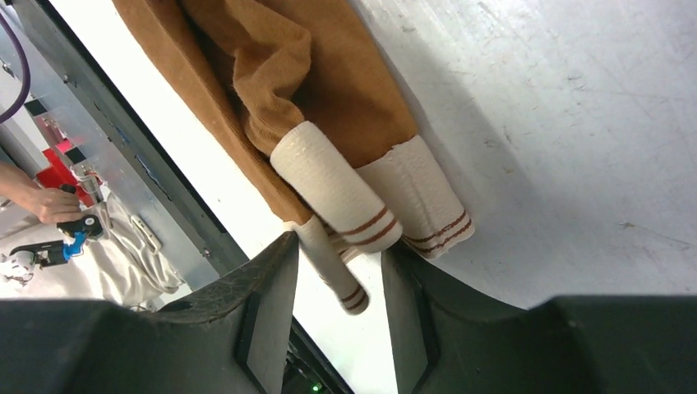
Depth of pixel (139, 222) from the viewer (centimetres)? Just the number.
68.9
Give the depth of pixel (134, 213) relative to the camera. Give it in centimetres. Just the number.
70.5
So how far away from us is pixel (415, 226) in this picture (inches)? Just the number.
4.4
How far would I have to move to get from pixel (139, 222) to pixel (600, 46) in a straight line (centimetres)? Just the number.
77.2
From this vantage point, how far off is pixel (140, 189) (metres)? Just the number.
0.498
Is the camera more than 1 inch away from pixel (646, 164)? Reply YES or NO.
YES
